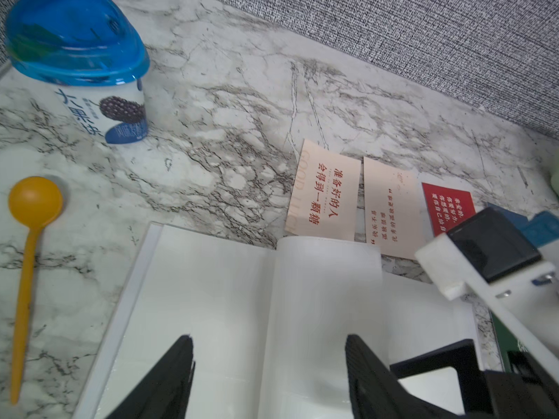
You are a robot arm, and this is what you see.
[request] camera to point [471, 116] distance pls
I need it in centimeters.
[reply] 50.0 cm
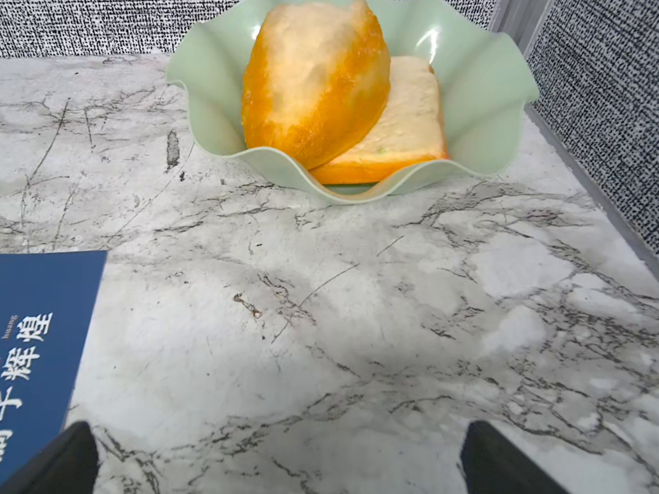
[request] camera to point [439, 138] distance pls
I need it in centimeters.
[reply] 22.6 cm
